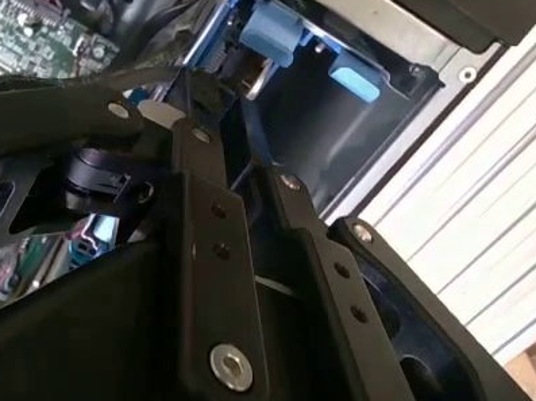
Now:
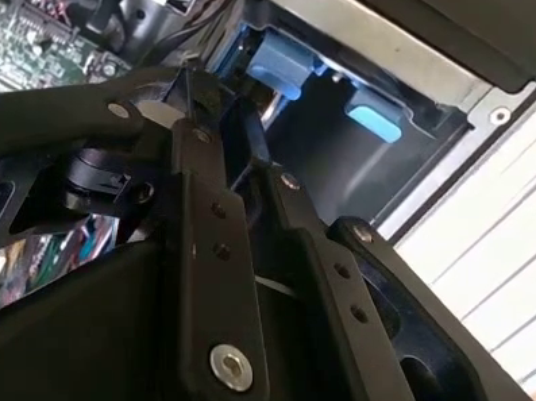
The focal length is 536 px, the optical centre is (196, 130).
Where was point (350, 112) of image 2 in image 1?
[333, 74]
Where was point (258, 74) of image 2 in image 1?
[250, 41]
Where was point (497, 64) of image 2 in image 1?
[465, 26]
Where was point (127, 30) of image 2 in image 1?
[116, 13]
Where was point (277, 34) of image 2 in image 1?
[267, 0]
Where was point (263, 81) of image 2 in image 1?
[255, 48]
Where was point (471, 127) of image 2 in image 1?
[442, 85]
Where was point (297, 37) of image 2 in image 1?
[285, 3]
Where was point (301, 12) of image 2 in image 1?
out of view
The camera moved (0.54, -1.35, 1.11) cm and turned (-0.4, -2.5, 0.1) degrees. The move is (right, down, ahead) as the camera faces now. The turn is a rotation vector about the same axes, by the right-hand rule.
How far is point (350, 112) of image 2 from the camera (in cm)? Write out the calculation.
Match in image 1: (333, 74)
Lens distortion: small
Without the rotation = (333, 74) rotated by (0.4, 2.5, -0.1) degrees = (358, 69)
Parallax in y = 69 - 112 = -43 px
Pixels from centre = 69 - 130 = -61 px
Depth = (focal length × move down - pixels from centre × move ahead) / parallax = (536 × (-1.35) - (-61) × 1.11) / (-43) = (-723.6 - (-67.71)) / (-43) = -655.89 / (-43) = 15.3 cm
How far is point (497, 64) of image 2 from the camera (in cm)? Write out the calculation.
Match in image 1: (465, 26)
Lens distortion: small
Without the rotation = (465, 26) rotated by (0.4, 2.5, -0.1) degrees = (495, 19)
Parallax in y = 19 - 64 = -45 px
Pixels from centre = 19 - 130 = -111 px
Depth = (focal length × move down - pixels from centre × move ahead) / parallax = (536 × (-1.35) - (-111) × 1.11) / (-45) = (-723.6 - (-123.21)) / (-45) = -600.39 / (-45) = 13.3 cm
